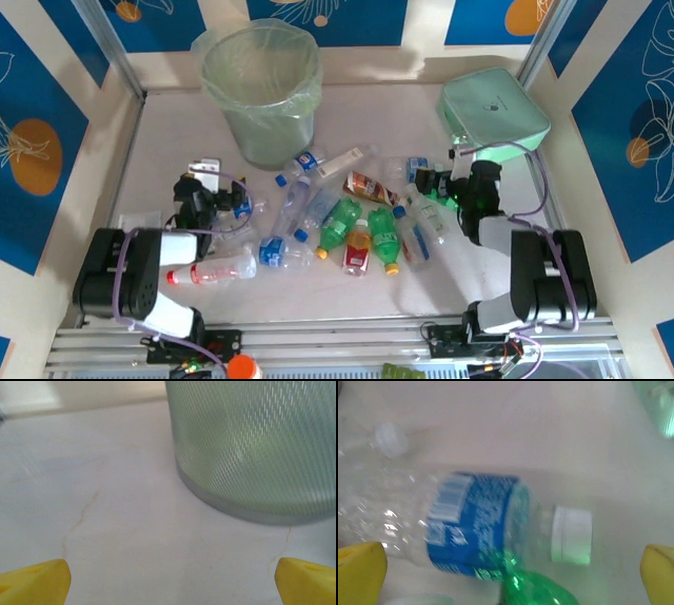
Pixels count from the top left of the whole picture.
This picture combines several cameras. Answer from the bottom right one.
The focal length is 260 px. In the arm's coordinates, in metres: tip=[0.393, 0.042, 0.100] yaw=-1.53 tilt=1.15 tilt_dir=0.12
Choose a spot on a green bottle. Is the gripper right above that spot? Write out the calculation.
Green bottle: at (531, 599)
Going straight down, the gripper lands at: (527, 582)
Gap right in the image ≈ 0.002 m
Gap up in the image ≈ -0.007 m
Image right, in the arm's axes = (cos(yaw), sin(yaw)) = (cos(-1.53), sin(-1.53)) = (0.041, -0.999)
Image up, in the arm's axes = (-sin(yaw), cos(yaw)) = (0.999, 0.041)
Move = gap right × image right + gap up × image up = 0.002 × (0.041, -0.999) + (-0.007) × (0.999, 0.041) = (-0.007, -0.002) m
New position = tip + move = (0.393, 0.042) + (-0.007, -0.002) = (0.386, 0.040) m
Length of the move = √((-0.007)² + (-0.002)²) = 0.007 m
Lined up (within 0.02 m)? 0.007 < 0.02, so yes
